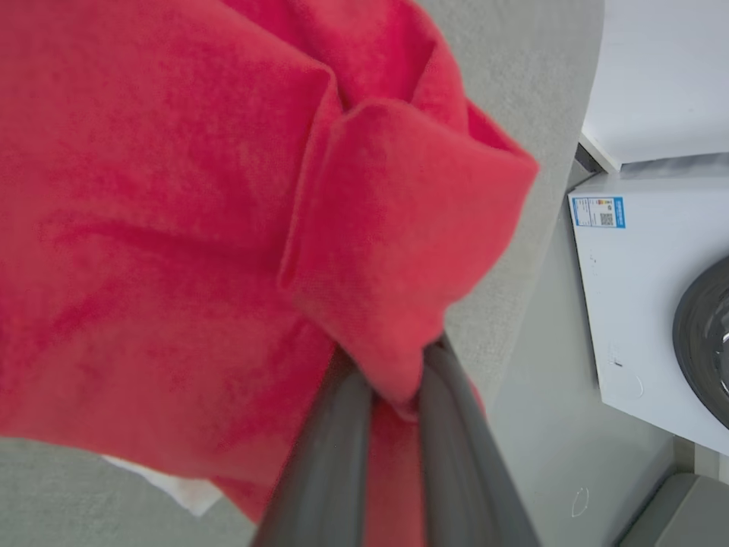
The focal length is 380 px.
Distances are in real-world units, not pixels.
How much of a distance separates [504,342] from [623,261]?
2.055 ft

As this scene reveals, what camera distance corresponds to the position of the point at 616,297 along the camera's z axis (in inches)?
29.05

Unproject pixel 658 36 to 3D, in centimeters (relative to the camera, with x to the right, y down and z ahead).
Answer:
(41.3, -33.4, 47.7)

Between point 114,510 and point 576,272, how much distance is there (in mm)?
859

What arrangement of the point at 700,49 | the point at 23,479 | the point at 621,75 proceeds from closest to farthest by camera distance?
the point at 23,479 < the point at 700,49 < the point at 621,75

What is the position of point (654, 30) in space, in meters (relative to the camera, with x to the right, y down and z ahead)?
(0.403, -0.339, 0.472)

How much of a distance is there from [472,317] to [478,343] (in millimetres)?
19

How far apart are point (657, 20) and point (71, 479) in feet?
2.41

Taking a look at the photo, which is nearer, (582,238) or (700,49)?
(700,49)

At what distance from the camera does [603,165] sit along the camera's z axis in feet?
2.42

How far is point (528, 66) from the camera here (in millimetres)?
225

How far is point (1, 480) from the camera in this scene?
0.446ft

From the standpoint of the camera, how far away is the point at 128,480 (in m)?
0.16

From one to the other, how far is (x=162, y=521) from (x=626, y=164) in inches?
35.52

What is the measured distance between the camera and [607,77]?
1.862 ft

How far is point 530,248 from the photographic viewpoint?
0.25 meters

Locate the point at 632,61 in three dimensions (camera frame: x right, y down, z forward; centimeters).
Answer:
(40.9, -32.5, 52.6)

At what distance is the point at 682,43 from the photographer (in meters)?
0.47

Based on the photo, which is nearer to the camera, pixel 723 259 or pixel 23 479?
pixel 23 479

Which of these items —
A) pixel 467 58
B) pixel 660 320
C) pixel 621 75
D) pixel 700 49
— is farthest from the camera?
pixel 660 320

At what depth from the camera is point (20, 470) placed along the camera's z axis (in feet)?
0.45

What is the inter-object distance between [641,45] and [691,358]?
56.6cm

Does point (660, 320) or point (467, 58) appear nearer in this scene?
point (467, 58)
